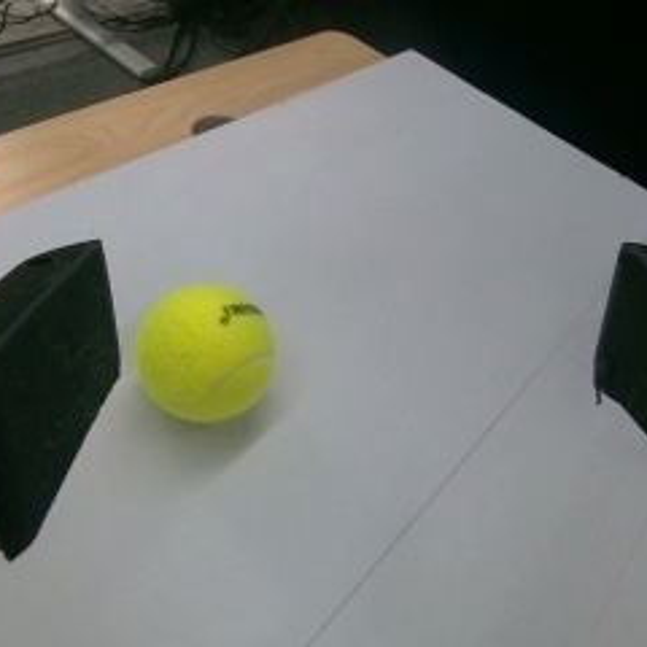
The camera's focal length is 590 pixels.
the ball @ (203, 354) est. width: 62 millimetres.
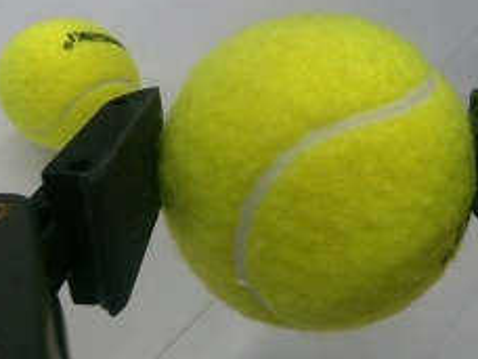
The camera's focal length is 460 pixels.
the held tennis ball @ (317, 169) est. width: 65 millimetres.
